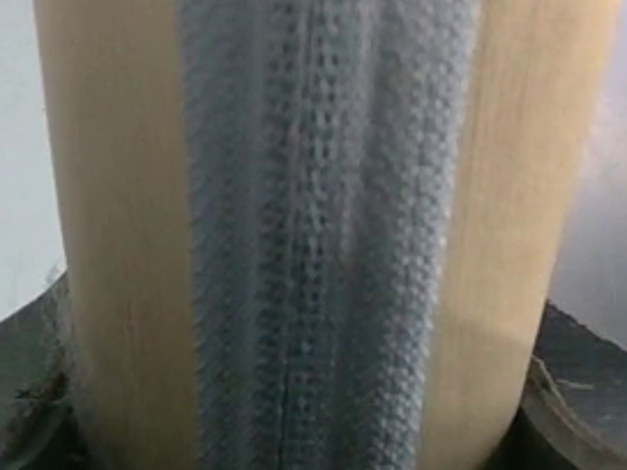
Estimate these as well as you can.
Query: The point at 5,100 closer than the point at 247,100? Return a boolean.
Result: false
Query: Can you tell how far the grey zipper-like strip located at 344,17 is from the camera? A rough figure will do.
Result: 0.06 metres
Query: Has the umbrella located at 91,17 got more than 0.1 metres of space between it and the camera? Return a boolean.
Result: false
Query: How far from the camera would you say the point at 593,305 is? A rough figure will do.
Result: 0.47 metres
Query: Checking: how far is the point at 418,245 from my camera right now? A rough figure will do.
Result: 0.07 metres
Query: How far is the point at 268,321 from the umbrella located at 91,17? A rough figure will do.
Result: 0.02 metres
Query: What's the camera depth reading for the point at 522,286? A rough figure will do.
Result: 0.07 metres
